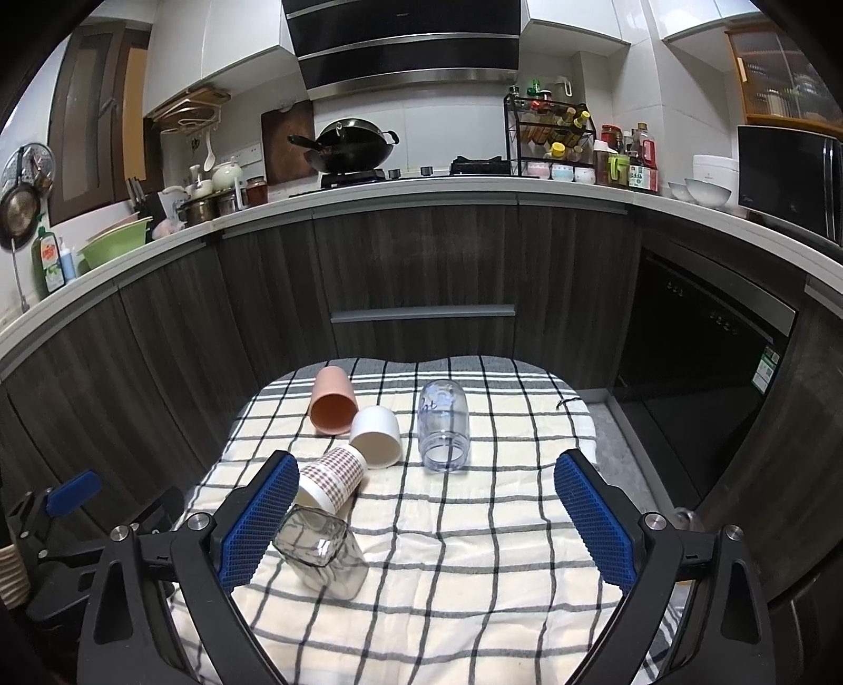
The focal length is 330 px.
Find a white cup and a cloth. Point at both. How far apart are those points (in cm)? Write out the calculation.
White cup: at (375, 433), depth ≈ 38.1 cm
Cloth: at (484, 586), depth ≈ 26.1 cm
Gap in the image plane ≈ 17.8 cm
Depth gap = 38.1 - 26.1 = 12.0 cm
Distance = √(gap in the image plane² + depth gap²) = √(17.8² + 12.0²) = 21.5 cm
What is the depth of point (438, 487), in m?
0.38
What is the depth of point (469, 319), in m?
0.99
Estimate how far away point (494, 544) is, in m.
0.30
